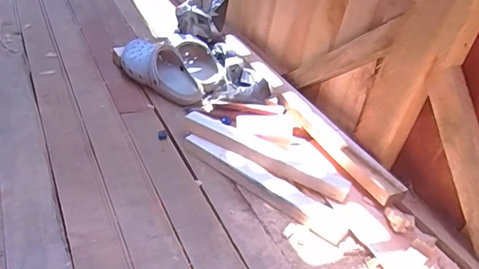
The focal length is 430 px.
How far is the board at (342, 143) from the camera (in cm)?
97.1
